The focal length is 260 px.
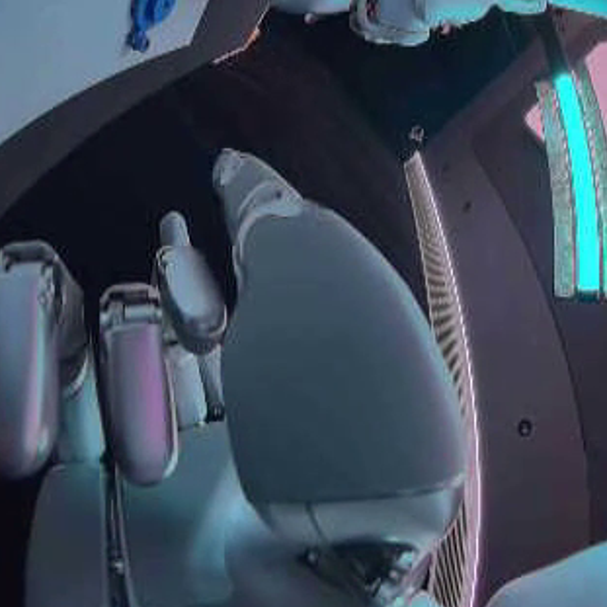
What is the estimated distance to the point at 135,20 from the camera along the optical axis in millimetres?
152

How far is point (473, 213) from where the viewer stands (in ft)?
6.322

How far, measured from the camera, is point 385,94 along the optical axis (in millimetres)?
2467

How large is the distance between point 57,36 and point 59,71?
3.1 centimetres

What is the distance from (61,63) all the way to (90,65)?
4.2 cm

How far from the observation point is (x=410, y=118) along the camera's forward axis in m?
2.586

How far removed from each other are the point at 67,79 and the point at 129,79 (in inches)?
4.99

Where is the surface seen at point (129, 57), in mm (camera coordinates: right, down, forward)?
(-183, -218, 192)

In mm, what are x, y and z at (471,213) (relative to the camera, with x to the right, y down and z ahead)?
(1421, -543, 1943)

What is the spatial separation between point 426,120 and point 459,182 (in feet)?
2.851

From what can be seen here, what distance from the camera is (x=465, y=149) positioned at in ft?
7.498

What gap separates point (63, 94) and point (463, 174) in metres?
2.821

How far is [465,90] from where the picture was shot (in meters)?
2.475

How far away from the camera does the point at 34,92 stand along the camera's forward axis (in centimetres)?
9.9

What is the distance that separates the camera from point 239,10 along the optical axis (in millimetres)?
384

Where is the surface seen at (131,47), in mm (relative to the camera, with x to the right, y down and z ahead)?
(-166, -209, 174)

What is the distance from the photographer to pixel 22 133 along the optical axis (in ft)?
0.371
